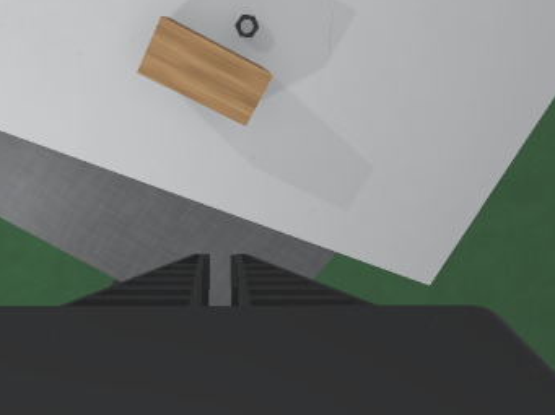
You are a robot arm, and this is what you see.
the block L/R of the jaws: Left
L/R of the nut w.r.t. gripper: Right
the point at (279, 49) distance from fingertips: 30.5 cm
